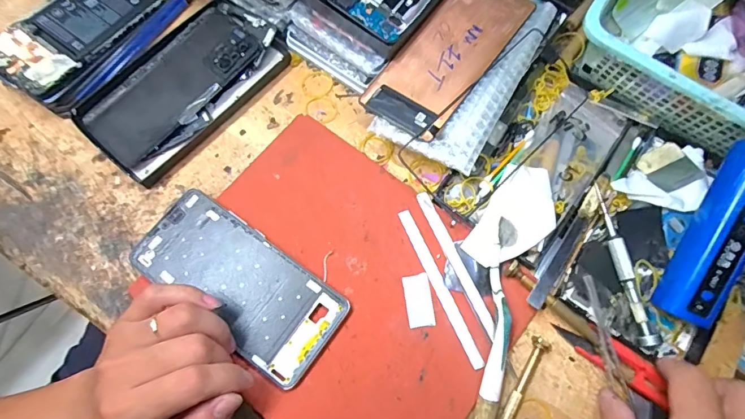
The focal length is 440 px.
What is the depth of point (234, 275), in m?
0.328
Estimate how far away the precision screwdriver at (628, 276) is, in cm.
33.3
